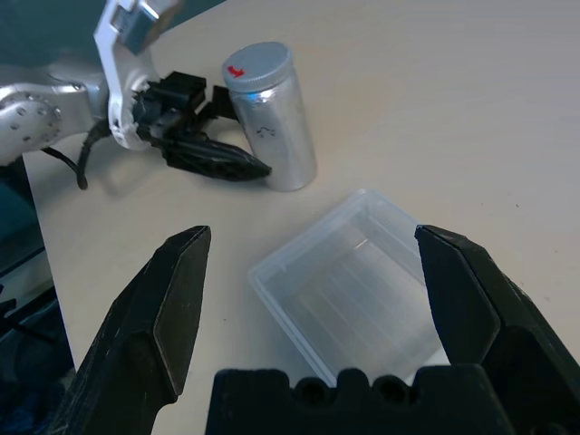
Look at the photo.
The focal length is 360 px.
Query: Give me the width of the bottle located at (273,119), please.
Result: 0.047 m.
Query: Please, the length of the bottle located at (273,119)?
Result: 0.118 m.
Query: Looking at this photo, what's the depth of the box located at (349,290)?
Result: 0.241 m.
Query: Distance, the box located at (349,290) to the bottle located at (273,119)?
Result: 0.131 m.
